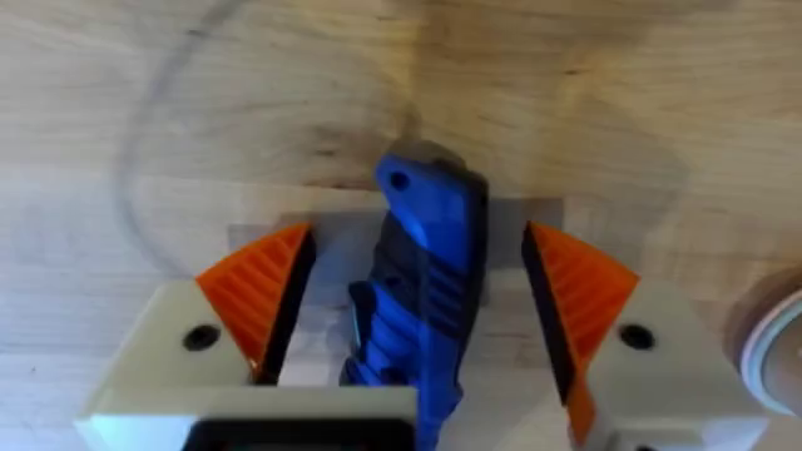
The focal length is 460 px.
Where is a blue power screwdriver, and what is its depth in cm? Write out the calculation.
Location: (416, 298)
Opposite edges: (350, 290), (475, 313)
Apparent size = sqrt((475 - 350)**2 + (313 - 290)**2) = 127 px
True size ~ 5.2 cm
Depth = focal length * true size / apparent size = 460 * 5.2 / 127 = 18.8 cm
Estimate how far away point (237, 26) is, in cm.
17.1
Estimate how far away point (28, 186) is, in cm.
18.5
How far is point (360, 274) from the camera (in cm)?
21.2
